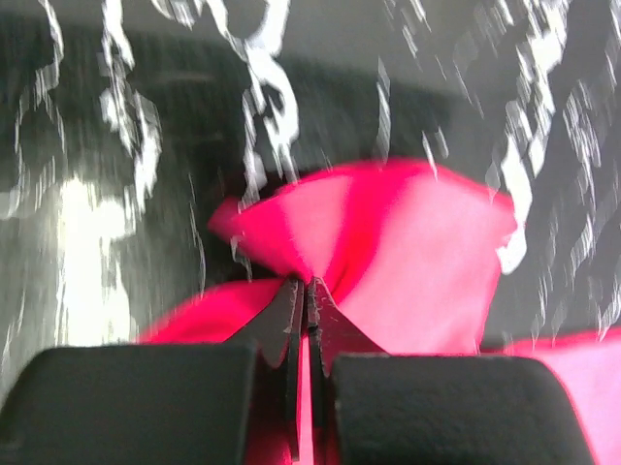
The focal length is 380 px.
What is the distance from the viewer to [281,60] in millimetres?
137

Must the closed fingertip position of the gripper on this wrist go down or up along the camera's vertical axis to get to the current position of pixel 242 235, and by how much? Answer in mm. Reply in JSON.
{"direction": "up", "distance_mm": 19}

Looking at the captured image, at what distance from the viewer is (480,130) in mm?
173

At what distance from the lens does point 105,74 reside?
0.12m

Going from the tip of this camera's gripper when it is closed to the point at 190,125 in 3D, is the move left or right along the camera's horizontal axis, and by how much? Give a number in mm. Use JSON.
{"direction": "left", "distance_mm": 41}

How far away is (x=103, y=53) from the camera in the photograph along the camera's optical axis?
0.12 m

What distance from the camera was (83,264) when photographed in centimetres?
13.8

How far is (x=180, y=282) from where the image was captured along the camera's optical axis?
0.15 meters

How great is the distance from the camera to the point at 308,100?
14.5cm

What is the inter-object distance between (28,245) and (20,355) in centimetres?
4.4

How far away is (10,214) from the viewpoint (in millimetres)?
126

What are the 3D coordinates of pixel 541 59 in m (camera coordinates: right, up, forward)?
(0.106, 0.081, 0.172)

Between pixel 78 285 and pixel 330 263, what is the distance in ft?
0.32

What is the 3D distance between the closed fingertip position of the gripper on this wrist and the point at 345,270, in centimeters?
2.1

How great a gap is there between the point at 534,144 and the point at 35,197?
21.5 centimetres

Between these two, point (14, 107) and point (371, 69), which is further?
point (371, 69)

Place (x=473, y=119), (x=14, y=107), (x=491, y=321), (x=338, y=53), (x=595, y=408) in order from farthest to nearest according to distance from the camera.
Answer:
1. (x=595, y=408)
2. (x=491, y=321)
3. (x=473, y=119)
4. (x=338, y=53)
5. (x=14, y=107)

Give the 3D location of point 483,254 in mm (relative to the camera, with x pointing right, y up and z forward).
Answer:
(88, -9, 192)

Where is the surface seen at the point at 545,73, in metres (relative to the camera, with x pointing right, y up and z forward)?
(0.109, 0.076, 0.175)

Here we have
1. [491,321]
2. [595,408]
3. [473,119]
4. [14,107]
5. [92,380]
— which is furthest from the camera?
[595,408]

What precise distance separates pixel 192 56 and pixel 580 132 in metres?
0.19

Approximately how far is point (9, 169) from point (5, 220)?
1.8cm

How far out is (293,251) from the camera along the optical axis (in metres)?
0.15

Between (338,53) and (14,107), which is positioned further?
(338,53)

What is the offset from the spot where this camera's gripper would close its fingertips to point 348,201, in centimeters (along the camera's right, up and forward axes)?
(1.7, 3.3, 0.7)

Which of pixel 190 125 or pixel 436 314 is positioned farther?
pixel 436 314

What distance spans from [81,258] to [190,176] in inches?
1.95
